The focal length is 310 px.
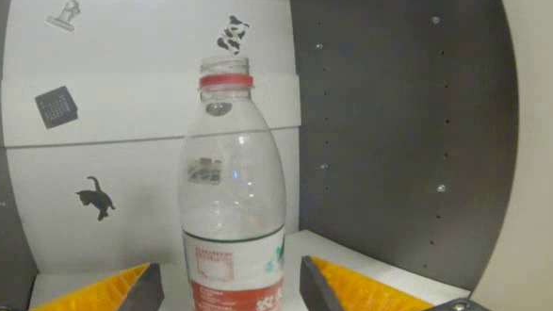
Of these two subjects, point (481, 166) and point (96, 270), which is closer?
point (481, 166)

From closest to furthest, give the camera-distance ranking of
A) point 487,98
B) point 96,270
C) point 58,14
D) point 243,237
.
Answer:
point 243,237
point 487,98
point 58,14
point 96,270

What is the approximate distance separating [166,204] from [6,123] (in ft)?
0.710

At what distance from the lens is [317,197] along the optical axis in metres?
0.408

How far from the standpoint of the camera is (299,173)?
43.1cm

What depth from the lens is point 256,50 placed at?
1.218 feet

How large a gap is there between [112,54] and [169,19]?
0.279 ft

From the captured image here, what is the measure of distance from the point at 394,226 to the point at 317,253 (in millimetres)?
108

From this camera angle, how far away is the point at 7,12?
0.611ft

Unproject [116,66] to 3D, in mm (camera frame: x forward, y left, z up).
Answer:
(281, 174, 108)

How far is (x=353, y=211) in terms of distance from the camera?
1.160 feet

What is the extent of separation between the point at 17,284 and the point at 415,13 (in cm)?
48.0

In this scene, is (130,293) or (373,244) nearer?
(130,293)

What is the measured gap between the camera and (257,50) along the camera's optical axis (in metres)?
0.372

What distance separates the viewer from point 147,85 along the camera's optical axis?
30.5 cm

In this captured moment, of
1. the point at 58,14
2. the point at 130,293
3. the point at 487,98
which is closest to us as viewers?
the point at 130,293

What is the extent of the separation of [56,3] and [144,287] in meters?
0.332

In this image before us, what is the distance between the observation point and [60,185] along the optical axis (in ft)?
0.881

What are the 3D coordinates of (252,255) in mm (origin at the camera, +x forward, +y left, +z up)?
(157, 12, -63)

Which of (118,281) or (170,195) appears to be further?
(170,195)

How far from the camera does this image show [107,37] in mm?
268

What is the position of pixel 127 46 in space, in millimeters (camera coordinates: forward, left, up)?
(284, 164, 135)

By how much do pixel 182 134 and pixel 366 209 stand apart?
0.238m
